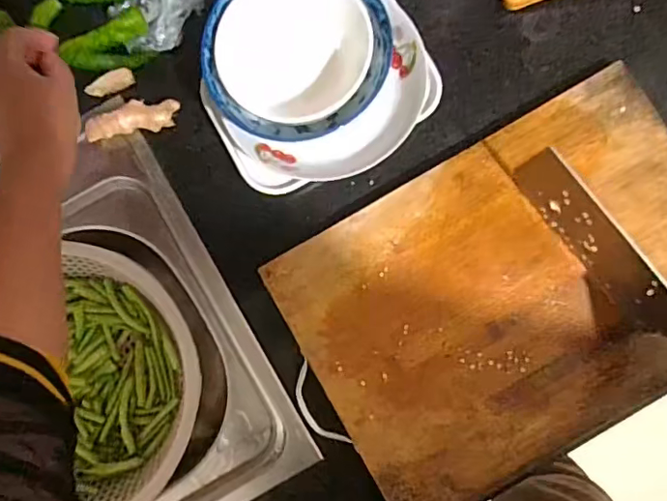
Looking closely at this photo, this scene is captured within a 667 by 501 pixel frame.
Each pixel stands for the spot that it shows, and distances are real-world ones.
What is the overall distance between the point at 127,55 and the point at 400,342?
0.372 meters

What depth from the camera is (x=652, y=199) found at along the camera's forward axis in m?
0.489

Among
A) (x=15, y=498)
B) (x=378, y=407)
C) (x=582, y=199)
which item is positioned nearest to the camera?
(x=15, y=498)

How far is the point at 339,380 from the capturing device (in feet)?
1.539

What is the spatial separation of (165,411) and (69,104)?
1.057 feet

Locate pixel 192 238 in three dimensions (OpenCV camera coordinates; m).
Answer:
(-0.132, -0.011, 0.499)

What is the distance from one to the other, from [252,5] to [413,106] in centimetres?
15.8

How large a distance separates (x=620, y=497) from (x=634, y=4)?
1575 millimetres

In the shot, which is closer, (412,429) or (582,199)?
(582,199)

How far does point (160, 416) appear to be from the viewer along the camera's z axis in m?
0.556

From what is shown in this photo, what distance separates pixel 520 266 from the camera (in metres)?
0.484

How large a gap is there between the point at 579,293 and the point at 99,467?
490 mm

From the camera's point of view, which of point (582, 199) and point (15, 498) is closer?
point (15, 498)

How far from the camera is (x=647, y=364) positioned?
0.474 m

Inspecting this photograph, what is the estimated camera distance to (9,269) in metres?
0.315

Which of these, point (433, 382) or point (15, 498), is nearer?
point (15, 498)

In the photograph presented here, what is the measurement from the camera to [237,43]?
1.427 ft

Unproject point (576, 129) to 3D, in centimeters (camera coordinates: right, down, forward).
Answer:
(21.6, -10.8, 49.8)

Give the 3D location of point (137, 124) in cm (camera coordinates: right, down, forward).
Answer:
(-18.2, -11.7, 49.1)

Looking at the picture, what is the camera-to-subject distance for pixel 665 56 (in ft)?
1.817

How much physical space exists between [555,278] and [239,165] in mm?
298

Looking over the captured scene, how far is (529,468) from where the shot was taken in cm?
46.8

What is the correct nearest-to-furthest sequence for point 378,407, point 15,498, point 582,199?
point 15,498, point 582,199, point 378,407
